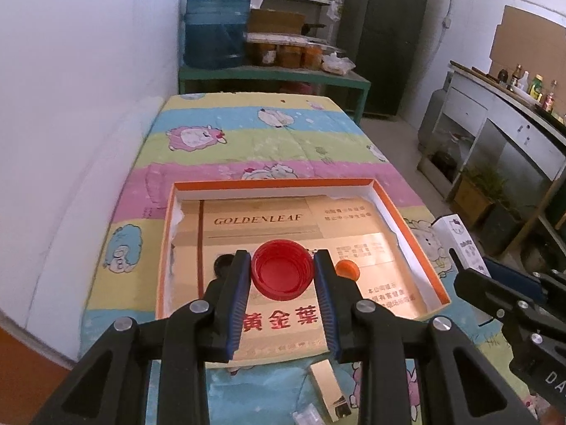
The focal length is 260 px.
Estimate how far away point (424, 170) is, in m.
1.494
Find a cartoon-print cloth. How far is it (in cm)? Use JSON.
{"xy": [243, 140], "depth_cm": 48.6}
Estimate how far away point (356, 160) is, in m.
0.490
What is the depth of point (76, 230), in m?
0.208
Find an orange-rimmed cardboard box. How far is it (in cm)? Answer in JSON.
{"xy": [270, 183], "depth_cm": 35.1}
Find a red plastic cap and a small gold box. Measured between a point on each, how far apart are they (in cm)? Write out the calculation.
Red plastic cap: pixel (281, 274), depth ≈ 12.3 cm
Small gold box: pixel (330, 387), depth ≈ 16.8 cm
Gap across the image ≈ 13.1 cm
Depth gap = 16.8 - 12.3 = 4.5 cm
Total distance = √(gap across the image² + depth gap²) = √(13.1² + 4.5²) = 13.9 cm
